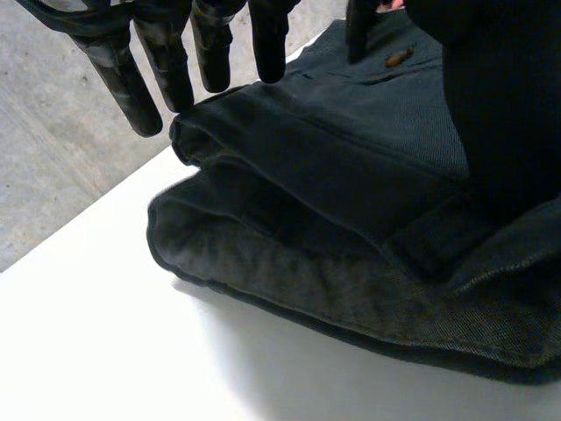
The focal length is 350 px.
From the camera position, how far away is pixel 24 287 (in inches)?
13.65

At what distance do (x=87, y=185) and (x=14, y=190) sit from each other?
9.1cm

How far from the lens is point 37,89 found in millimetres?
483

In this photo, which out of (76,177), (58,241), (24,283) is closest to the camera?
(24,283)

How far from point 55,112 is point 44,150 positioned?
0.189 ft

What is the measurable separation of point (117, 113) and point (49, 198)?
165 mm

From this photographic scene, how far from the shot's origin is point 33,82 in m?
0.480

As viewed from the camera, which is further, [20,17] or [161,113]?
[161,113]

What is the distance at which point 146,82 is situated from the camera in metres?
0.569

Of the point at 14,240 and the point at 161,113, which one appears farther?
the point at 161,113

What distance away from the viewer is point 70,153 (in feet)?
1.696

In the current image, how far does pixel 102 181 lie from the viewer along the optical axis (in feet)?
1.796

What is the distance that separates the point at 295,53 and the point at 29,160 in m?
0.530

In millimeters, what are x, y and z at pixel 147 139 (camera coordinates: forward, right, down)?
(582, -227, -126)

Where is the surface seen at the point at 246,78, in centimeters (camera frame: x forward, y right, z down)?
(68.3, -6.9, -26.9)

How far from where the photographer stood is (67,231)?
18.26 inches

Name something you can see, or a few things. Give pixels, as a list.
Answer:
- small button (399, 58)

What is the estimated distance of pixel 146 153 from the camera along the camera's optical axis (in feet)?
1.917
